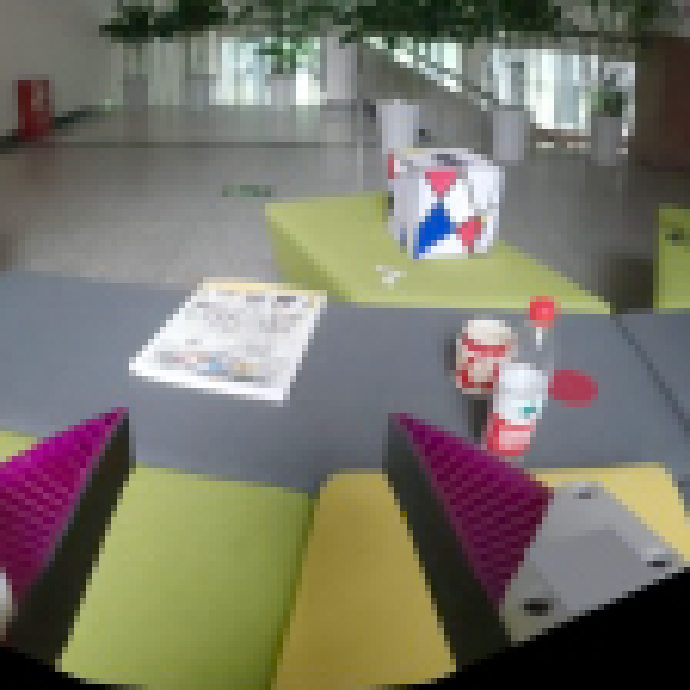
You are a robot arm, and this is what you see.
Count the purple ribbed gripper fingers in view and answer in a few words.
Two gripper fingers.
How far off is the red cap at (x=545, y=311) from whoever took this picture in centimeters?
The red cap at (x=545, y=311) sits about 55.7 centimeters away.
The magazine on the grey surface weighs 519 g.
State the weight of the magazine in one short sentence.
The magazine weighs 519 g.
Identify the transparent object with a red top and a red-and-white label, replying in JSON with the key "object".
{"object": "bottle"}
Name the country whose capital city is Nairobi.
Kenya.
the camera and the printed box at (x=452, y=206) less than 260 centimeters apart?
yes
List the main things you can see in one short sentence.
I can see a magazine, a paper cup, a plastic bottle, a patterned box, padded seating, potted plants and two purple gripper fingers.
